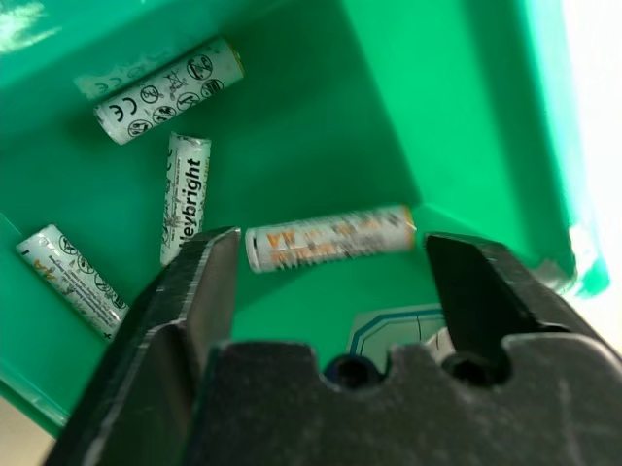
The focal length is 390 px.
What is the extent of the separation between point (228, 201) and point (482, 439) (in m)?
0.146

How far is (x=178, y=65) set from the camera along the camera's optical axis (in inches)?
5.57

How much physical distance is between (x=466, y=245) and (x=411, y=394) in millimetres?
45

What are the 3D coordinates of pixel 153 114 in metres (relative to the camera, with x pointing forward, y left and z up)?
(0.145, 0.058, 0.045)

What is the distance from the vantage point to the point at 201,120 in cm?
16.0

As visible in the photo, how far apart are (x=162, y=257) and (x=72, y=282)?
3.8cm

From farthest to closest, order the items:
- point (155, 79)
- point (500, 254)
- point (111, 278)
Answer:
point (111, 278)
point (155, 79)
point (500, 254)

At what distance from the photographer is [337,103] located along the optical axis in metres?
0.167

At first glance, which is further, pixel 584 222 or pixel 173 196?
pixel 173 196

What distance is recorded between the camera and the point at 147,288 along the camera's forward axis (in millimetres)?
69

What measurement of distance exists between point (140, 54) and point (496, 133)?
110mm

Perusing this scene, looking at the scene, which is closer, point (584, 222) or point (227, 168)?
point (584, 222)

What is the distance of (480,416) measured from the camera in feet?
0.149

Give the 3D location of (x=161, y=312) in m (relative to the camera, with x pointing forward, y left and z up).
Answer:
(0.064, 0.024, -0.013)

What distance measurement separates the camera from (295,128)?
0.548 ft

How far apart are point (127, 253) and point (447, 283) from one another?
13.8cm

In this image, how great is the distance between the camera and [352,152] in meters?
0.175

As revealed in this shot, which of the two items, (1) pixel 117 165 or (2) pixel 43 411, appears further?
(1) pixel 117 165

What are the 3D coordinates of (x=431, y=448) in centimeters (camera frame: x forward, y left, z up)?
(4.2, -1.4, -2.4)

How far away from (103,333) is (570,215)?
0.598 ft

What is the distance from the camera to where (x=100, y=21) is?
7.5cm

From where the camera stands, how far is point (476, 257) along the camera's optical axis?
0.080 meters

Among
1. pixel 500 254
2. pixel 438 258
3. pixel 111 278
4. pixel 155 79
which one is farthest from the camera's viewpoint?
pixel 111 278
